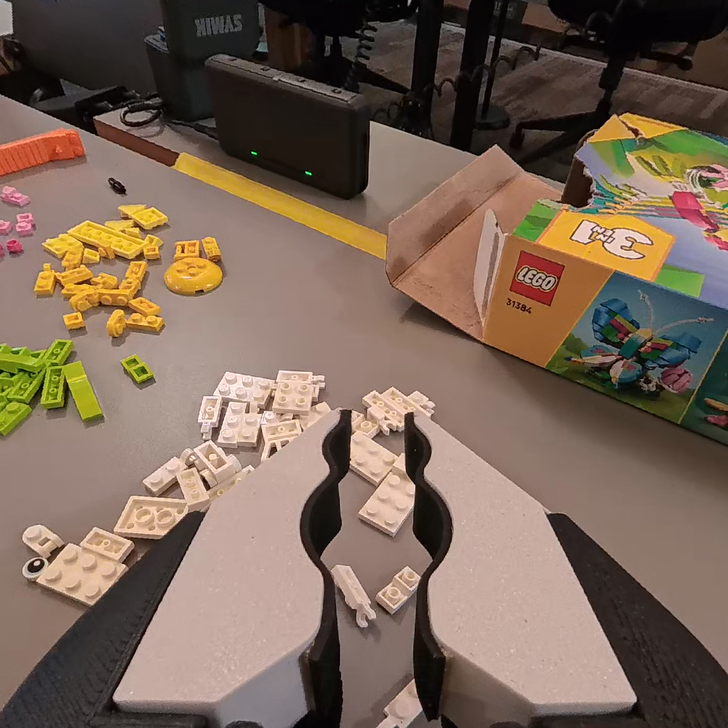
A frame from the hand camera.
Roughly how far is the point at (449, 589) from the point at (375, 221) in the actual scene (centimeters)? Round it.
32 centimeters

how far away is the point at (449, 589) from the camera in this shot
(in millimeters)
74 millimeters

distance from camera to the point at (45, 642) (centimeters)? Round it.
15 centimeters

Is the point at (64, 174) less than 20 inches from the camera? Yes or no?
yes

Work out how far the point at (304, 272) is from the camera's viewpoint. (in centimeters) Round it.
32 centimeters

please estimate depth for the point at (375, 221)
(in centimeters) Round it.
37 centimeters

